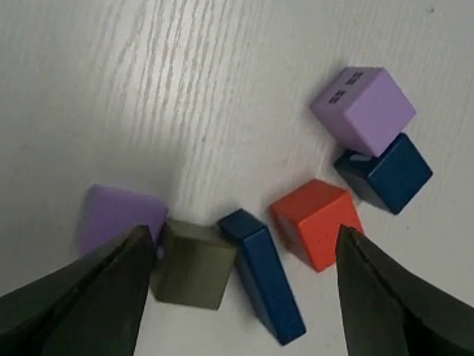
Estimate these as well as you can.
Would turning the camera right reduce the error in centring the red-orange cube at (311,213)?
Yes.
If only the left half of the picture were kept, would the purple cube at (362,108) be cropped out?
Yes.
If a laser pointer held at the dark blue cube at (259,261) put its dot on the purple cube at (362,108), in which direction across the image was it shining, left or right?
Right.
